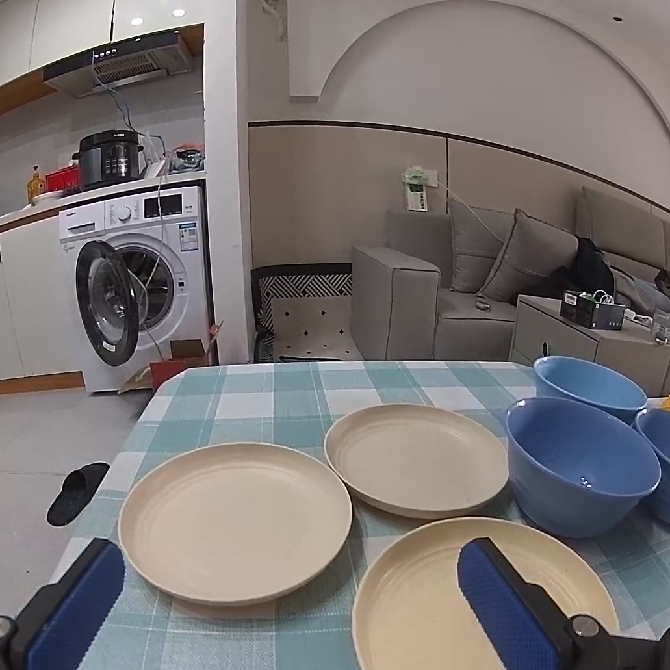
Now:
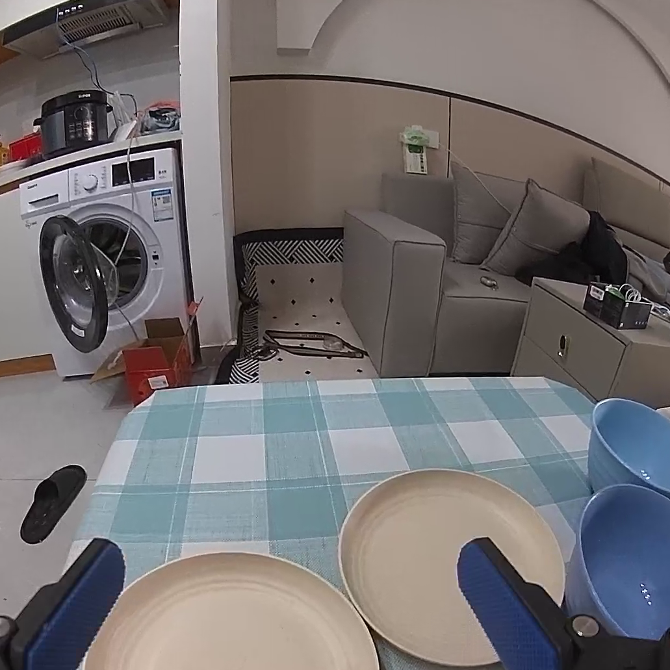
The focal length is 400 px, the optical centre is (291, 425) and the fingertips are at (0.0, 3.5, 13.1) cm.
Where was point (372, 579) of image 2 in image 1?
[350, 470]
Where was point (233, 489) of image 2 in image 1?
[247, 421]
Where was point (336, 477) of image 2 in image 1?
[327, 415]
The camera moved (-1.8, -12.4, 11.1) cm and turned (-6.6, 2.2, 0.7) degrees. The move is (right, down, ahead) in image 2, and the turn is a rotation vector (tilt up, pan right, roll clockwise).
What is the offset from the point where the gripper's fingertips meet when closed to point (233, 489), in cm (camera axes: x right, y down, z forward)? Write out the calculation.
Same point in image 1: (247, 421)
Lens distortion: small
Without the rotation = (247, 421) rotated by (6.6, -2.2, -0.7) degrees = (231, 375)
Parallax in y = 375 - 489 = -114 px
Pixels from centre = 375 - 425 = -50 px
Depth = (focal length * move down - pixels from centre * move ahead) / parallax = (400 * (-12.4) - (-50) * 11.1) / (-114) = (-4960 - (-555)) / (-114) = -4405 / (-114) = 38.6 cm
Right of the camera = (x - centre x) * depth / focal length = (233 - 291) * 38.6 / 400 = -5.6 cm
Down from the camera = (y - centre y) * depth / focal length = (489 - 425) * 38.6 / 400 = 6.2 cm
Offset = (right, down, depth) - fingertips = (-5.6, 6.2, 38.6) - (0.0, 3.5, 13.1) = (-5.6, 2.7, 25.5) cm
Between the fingers? no
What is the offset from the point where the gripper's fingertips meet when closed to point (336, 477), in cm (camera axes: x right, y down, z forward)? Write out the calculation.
Same point in image 1: (327, 415)
Lens distortion: small
Without the rotation = (327, 415) rotated by (6.6, -2.2, -0.7) degrees = (311, 368)
Parallax in y = 368 - 477 = -109 px
Pixels from centre = 368 - 425 = -57 px
Depth = (focal length * move down - pixels from centre * move ahead) / parallax = (400 * (-12.4) - (-57) * 11.1) / (-109) = (-4960 - (-632.7)) / (-109) = -4327.3 / (-109) = 39.7 cm
Right of the camera = (x - centre x) * depth / focal length = (336 - 291) * 39.7 / 400 = 4.5 cm
Down from the camera = (y - centre y) * depth / focal length = (477 - 425) * 39.7 / 400 = 5.2 cm
Offset = (right, down, depth) - fingertips = (4.5, 5.2, 39.7) - (0.0, 3.5, 13.1) = (4.5, 1.7, 26.6) cm
Between the fingers? no
